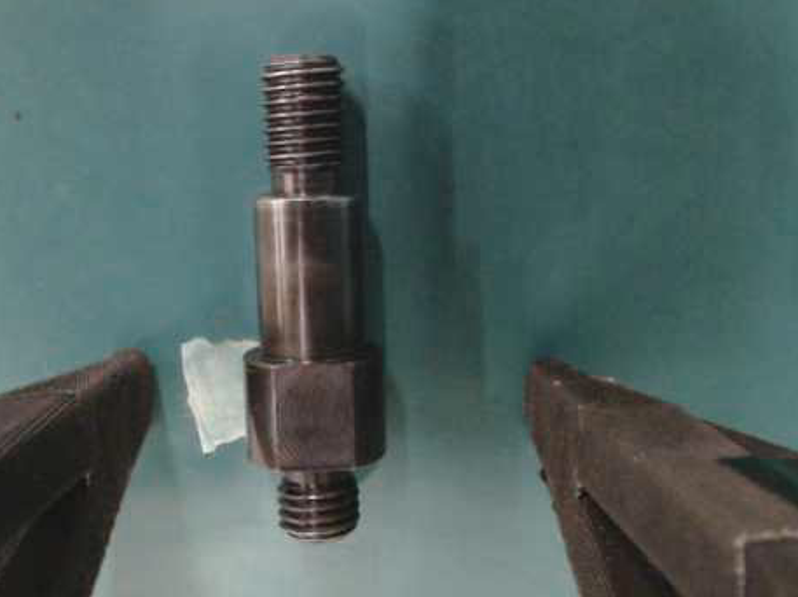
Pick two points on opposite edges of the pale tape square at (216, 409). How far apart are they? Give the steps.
Physical size ~ 1.6 cm
Edge pixels: (215, 451), (219, 341)
Size in the image = sqrt((219 - 215)**2 + (451 - 341)**2) = 110 px
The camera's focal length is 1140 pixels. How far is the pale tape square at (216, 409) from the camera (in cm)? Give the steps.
Distance = focal length * physical size / size in the image = 1140 * 1.6 / 110 = 16.6 cm
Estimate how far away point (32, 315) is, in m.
0.149
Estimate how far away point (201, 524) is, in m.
0.159
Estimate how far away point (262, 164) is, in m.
0.144
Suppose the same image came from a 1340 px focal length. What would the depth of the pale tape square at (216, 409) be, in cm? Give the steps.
Distance = focal length * physical size / size in the image = 1340 * 1.6 / 110 = 19.5 cm
